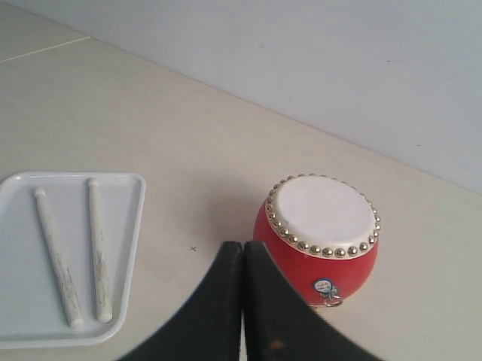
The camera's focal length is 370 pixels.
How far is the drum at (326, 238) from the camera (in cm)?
38.7
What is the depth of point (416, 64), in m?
0.571
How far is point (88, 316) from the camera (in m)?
0.387
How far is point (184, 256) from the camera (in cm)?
45.8
